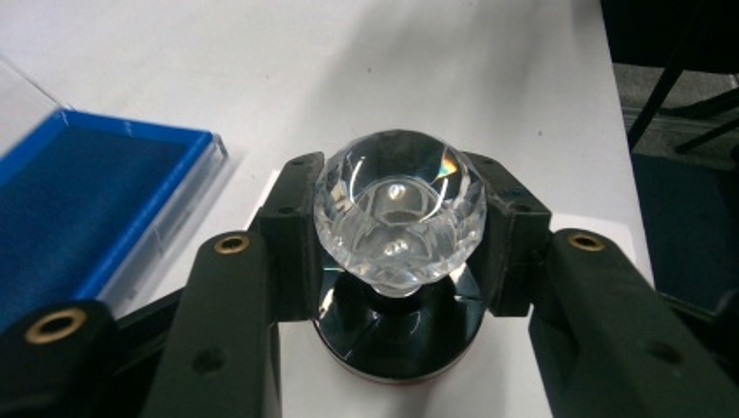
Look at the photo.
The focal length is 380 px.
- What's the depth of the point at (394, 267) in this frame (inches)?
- Around 3.0 inches.
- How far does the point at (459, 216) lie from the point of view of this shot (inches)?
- Around 3.1 inches.
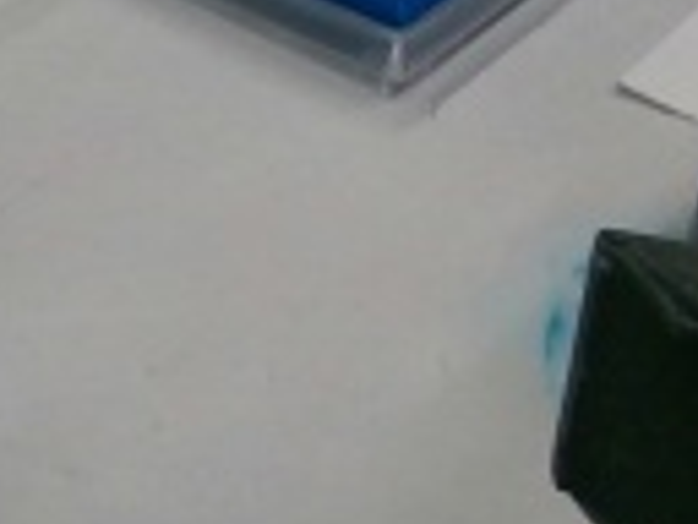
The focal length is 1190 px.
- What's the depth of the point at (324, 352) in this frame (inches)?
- Around 7.6 inches.
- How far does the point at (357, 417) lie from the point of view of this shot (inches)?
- Around 7.3 inches.
